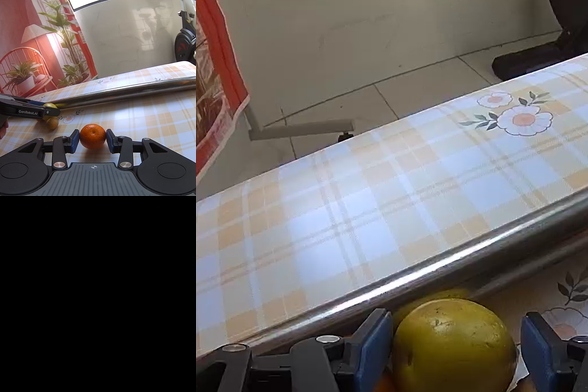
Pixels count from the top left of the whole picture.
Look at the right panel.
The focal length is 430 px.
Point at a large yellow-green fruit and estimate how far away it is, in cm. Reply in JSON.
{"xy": [455, 359], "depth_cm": 13.1}
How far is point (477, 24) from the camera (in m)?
1.311
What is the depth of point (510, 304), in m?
0.197
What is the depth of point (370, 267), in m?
0.220
